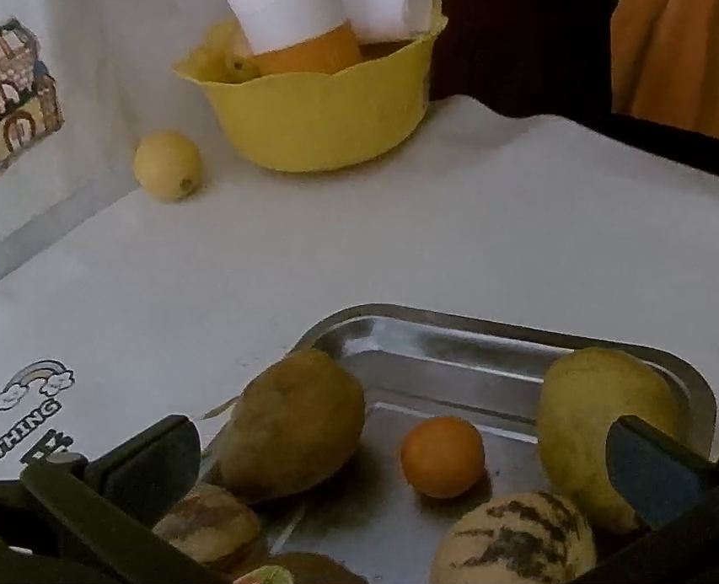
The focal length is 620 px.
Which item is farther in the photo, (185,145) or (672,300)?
(185,145)

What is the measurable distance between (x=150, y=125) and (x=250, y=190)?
0.118 metres

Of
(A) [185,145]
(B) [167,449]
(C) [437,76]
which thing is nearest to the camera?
(B) [167,449]

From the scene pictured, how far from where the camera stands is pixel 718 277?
1.061 feet

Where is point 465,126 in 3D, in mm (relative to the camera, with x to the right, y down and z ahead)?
(89, -139, 512)

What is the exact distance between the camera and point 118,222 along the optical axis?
1.599 feet

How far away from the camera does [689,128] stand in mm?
631

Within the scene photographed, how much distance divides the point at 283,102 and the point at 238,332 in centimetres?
16.0

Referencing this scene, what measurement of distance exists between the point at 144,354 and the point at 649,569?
339 mm

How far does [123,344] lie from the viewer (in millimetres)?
368

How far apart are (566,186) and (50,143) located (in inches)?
15.42

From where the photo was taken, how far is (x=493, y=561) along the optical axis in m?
0.171

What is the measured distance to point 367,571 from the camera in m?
0.231

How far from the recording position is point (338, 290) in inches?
14.80

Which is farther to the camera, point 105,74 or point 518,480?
point 105,74

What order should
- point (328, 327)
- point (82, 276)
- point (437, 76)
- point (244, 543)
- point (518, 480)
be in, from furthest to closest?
point (437, 76) → point (82, 276) → point (328, 327) → point (518, 480) → point (244, 543)

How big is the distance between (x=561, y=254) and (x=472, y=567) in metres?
0.235

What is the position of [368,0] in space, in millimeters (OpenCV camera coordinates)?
(5, -227, 454)

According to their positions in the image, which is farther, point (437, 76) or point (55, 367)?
point (437, 76)

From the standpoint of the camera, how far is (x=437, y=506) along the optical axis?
0.248 metres

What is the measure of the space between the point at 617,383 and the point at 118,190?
0.443 metres

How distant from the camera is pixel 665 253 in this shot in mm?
348

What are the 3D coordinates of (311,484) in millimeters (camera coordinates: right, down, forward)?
(-21, 80, 254)
